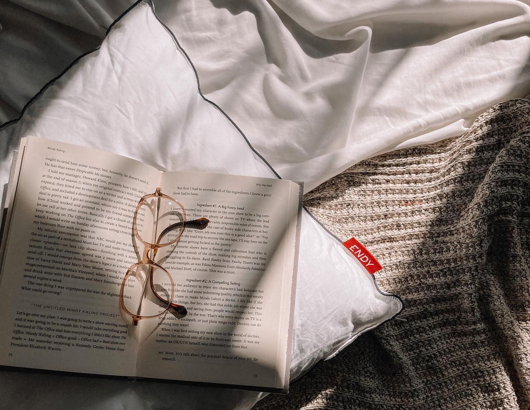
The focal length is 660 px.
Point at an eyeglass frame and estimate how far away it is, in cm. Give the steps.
Location: (155, 249)
Endpoints: (137, 324), (169, 196)
Span in the image = √((169 - 137)² + (324 - 196)²) = 132 px
Real span ≈ 13.0 cm
Distance = focal length × real span / span in the image = 660 × 13.0 / 132 = 65.0 cm
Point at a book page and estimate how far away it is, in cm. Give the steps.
Location: (228, 283)
Endpoints: (212, 382), (244, 177)
Span in the image = √((244 - 212)² + (382 - 177)²) = 207 px
Real span ≈ 20.5 cm
Distance = focal length × real span / span in the image = 660 × 20.5 / 207 = 65.4 cm
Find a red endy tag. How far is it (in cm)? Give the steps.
Location: (362, 255)
Endpoints: (347, 240), (377, 270)
Span in the image = √((377 - 347)² + (270 - 240)²) = 42 px
Real span ≈ 4.8 cm
Distance = focal length × real span / span in the image = 660 × 4.8 / 42 = 75.4 cm
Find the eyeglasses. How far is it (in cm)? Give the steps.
Location: (146, 265)
Endpoints: (135, 325), (166, 195)
Span in the image = √((166 - 135)² + (325 - 195)²) = 134 px
Real span ≈ 13.1 cm
Distance = focal length × real span / span in the image = 660 × 13.1 / 134 = 64.5 cm
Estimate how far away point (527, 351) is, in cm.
74.7
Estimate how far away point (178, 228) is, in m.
0.657
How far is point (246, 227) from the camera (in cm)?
66.5
